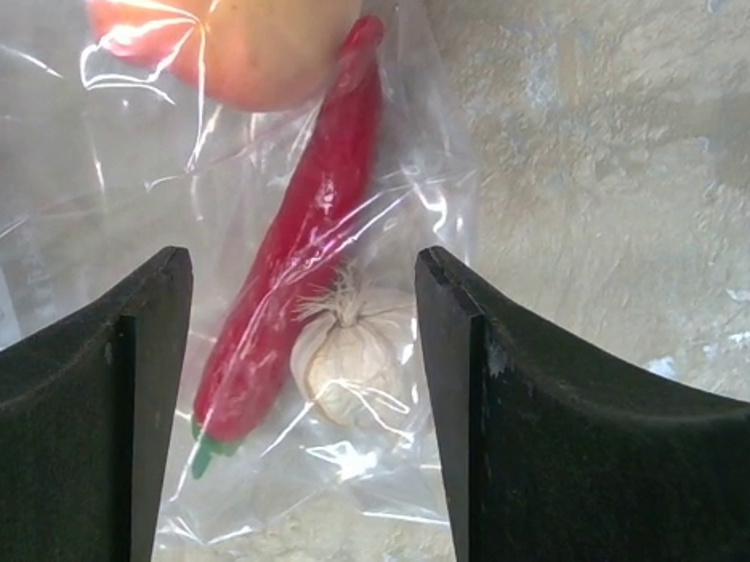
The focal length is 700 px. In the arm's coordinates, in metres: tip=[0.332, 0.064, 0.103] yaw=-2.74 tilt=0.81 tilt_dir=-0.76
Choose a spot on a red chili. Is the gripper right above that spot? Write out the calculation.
Red chili: at (294, 269)
Spot straight below the gripper: (409, 192)
Error right in the image ≈ -0.027 m
Error up in the image ≈ -0.020 m
Image right, in the arm's axes = (cos(yaw), sin(yaw)) = (cos(-2.74), sin(-2.74)) = (-0.920, -0.391)
Image up, in the arm's axes = (-sin(yaw), cos(yaw)) = (0.391, -0.920)
Move = error right * image right + error up * image up = -0.027 * (-0.920, -0.391) + (-0.020) * (0.391, -0.920) = (0.017, 0.029) m
Goal = tip + move = (0.332, 0.064) + (0.017, 0.029) = (0.349, 0.093) m
Distance to move = sqrt(0.017^2 + 0.029^2) = 0.034 m
Lined up (within 0.02 m)? 0.034 >= 0.02, so no
